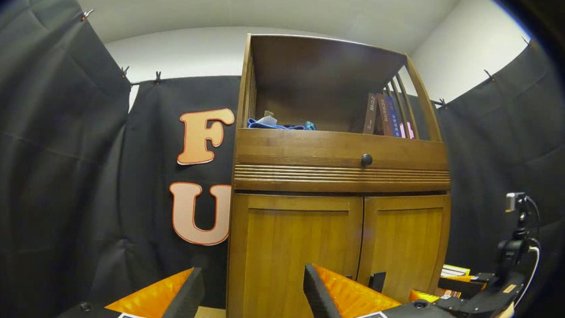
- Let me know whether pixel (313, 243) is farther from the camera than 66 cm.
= No.
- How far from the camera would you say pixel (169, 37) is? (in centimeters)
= 152.9
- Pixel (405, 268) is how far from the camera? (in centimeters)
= 41.0
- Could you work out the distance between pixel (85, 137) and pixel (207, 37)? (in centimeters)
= 149.7
